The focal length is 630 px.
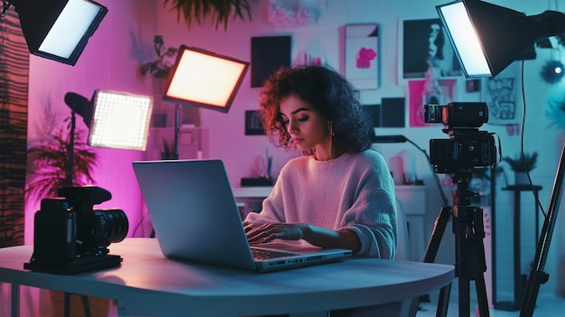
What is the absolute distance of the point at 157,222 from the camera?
1516 millimetres

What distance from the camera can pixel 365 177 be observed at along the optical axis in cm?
191

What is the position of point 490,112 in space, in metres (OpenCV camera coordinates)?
(1.52, -0.34, 4.57)

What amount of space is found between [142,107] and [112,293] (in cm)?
241

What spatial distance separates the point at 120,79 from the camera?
454 centimetres

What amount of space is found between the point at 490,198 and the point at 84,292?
3495mm

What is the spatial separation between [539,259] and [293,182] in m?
0.84

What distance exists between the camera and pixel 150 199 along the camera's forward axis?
149 cm

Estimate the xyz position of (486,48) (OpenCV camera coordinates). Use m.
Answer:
(0.66, -0.36, 2.04)

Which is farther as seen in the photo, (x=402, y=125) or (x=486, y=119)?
(x=402, y=125)

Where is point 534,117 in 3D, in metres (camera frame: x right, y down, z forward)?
(1.82, -0.29, 4.51)

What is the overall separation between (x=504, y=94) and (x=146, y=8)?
2.82m

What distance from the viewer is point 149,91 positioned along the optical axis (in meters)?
5.00

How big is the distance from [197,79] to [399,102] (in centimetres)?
199

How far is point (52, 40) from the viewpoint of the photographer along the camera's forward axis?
205 centimetres

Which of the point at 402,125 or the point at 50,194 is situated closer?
the point at 50,194

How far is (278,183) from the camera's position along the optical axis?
7.29ft

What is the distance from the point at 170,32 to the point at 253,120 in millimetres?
1026

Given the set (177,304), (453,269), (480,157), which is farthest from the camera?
(480,157)

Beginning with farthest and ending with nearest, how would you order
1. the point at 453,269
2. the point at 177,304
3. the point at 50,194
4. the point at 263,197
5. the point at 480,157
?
the point at 263,197 > the point at 50,194 > the point at 480,157 > the point at 453,269 > the point at 177,304

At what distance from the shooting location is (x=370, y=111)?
4770 mm

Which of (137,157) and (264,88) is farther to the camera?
(137,157)

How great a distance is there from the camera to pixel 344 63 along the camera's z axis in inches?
189
